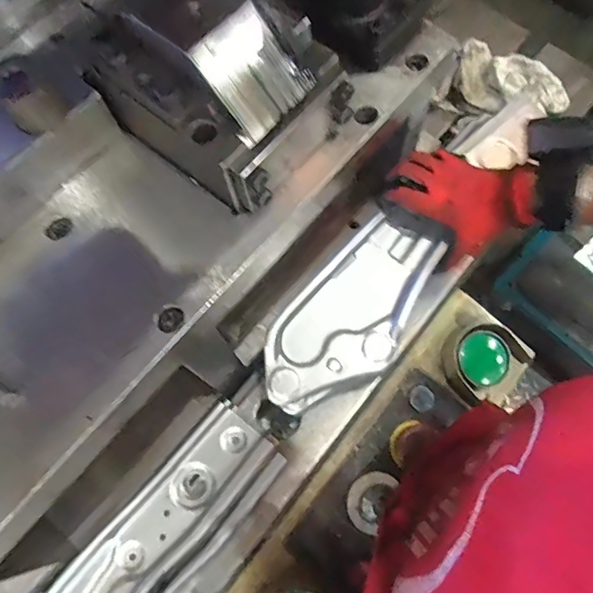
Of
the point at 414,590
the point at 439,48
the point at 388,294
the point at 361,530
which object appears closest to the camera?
the point at 414,590

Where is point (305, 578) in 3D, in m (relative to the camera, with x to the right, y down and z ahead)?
(0.011, 0.308, 0.524)

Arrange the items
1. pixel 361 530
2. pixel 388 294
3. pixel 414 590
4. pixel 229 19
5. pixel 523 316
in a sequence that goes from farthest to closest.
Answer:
pixel 523 316 → pixel 388 294 → pixel 361 530 → pixel 229 19 → pixel 414 590

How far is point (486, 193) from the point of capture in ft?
1.50

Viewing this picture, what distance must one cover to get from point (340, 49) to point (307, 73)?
92 mm

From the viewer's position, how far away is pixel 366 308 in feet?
2.03

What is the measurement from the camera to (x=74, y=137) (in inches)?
15.22

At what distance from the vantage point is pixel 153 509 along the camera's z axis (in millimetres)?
492

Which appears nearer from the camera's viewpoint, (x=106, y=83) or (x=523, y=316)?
(x=106, y=83)

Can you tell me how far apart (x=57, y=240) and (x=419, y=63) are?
34.7 centimetres

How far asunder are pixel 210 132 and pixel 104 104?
0.330ft

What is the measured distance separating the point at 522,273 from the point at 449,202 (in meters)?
1.13

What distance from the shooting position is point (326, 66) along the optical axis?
0.37 meters

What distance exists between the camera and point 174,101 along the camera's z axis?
1.133 ft

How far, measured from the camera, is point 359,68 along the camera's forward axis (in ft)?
1.45

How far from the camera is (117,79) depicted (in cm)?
36.2

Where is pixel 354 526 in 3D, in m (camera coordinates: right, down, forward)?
(0.067, 0.263, 0.541)

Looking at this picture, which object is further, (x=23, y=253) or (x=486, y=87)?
(x=486, y=87)

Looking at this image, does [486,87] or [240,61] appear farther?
[486,87]

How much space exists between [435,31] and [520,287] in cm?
119.5

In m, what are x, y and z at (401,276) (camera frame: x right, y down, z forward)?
(0.133, -0.024, 0.601)

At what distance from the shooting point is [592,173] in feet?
1.32

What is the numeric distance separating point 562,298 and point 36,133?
1.45 meters
